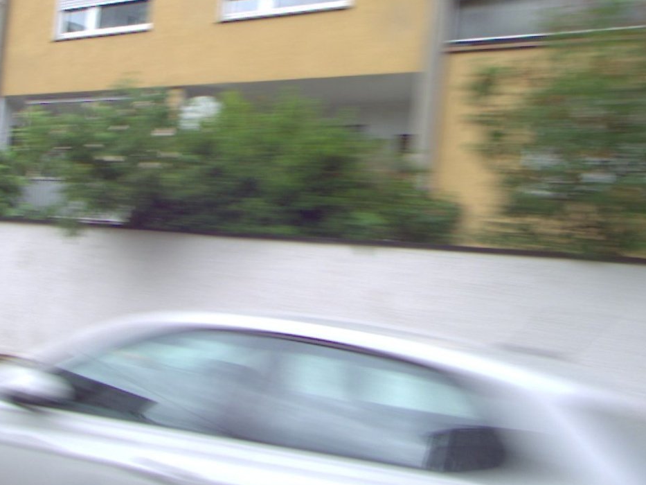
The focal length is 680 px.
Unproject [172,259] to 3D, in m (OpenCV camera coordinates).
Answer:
(-1.83, 0.20, 8.09)

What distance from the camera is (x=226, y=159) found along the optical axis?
8013mm

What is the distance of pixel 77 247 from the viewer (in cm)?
867

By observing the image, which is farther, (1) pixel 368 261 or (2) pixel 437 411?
(1) pixel 368 261

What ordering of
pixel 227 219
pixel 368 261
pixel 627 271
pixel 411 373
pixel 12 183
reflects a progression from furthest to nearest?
pixel 12 183 > pixel 227 219 > pixel 368 261 > pixel 627 271 > pixel 411 373

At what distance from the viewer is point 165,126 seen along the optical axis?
704 centimetres

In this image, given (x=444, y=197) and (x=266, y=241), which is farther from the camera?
(x=444, y=197)

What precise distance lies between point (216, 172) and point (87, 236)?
196 cm

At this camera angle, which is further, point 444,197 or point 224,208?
point 444,197

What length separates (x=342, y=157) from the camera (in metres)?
7.84

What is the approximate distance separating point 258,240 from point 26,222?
3.63 metres

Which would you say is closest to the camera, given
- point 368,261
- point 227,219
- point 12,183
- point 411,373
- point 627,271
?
point 411,373

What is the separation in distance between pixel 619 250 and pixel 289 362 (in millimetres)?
5456

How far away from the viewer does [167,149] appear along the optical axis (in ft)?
23.3

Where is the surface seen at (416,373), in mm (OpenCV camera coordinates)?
(314, 436, 2399)

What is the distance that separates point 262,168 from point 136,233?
1.87m

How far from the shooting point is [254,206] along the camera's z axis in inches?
306

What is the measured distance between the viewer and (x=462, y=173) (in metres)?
10.3

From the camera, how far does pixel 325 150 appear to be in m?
7.65

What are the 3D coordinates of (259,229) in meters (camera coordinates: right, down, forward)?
(-0.72, -0.14, 7.69)

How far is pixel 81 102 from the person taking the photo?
7364 millimetres

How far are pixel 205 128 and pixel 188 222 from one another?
141cm

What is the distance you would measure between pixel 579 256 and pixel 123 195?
449cm
